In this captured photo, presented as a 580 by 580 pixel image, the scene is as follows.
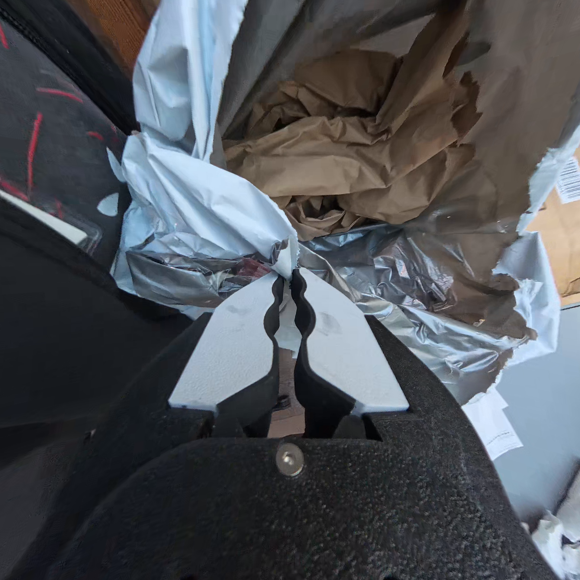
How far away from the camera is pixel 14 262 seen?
135 millimetres

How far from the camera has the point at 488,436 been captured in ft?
1.47

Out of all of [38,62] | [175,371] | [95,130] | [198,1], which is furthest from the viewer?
[95,130]

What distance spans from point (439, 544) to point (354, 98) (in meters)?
0.25

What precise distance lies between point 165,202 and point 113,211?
91 millimetres

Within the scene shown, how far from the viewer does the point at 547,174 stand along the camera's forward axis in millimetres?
156

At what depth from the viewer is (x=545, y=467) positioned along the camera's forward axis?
1.436 ft

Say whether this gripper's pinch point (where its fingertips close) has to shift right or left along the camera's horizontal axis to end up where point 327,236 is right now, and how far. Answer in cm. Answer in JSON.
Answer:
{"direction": "right", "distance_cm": 4.0}

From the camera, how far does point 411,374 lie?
72mm

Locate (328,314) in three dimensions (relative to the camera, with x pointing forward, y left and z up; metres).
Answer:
(0.095, -0.015, -0.010)

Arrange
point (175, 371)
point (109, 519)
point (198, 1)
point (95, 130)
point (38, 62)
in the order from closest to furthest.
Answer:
point (109, 519) < point (175, 371) < point (198, 1) < point (38, 62) < point (95, 130)

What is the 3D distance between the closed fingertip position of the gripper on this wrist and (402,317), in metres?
0.10

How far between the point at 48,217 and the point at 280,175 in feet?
0.53

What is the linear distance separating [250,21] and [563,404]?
71.0cm

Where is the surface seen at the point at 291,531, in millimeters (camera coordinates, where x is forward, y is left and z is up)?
(41, 0, -41)

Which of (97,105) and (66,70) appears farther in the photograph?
(97,105)

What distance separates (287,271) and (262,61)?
0.434 ft

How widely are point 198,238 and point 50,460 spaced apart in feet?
2.73

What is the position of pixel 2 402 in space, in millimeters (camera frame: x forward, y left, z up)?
(132, 155, -61)

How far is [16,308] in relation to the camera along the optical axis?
0.14m

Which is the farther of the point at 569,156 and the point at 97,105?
the point at 97,105

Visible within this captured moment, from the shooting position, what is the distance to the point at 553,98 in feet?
0.47

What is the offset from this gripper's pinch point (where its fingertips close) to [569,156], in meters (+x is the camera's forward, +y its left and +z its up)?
(0.005, -0.172, 0.073)

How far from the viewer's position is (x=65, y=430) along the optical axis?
187 mm

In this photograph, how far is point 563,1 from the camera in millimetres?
125

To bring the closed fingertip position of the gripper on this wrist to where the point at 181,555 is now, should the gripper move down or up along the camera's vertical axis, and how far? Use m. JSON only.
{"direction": "down", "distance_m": 0.051}

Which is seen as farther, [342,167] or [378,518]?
[342,167]
